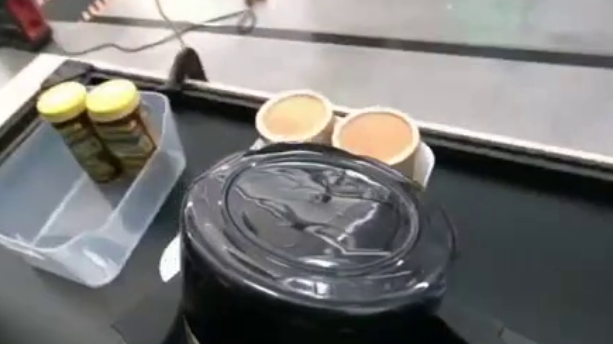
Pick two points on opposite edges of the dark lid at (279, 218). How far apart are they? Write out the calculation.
Actual span ≈ 4.7 cm
Opposite edges: (184, 200), (452, 253)
Apparent span = √((452 - 184)² + (253 - 200)²) = 273 px
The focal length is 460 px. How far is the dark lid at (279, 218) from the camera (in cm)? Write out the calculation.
Distance = focal length × actual span / apparent span = 460 × 4.7 / 273 = 7.9 cm
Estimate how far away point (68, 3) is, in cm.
293.8
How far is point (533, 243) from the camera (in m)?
0.368
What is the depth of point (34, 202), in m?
0.503
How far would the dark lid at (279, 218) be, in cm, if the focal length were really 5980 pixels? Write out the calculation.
Distance = focal length × actual span / apparent span = 5980 × 4.7 / 273 = 103.0 cm
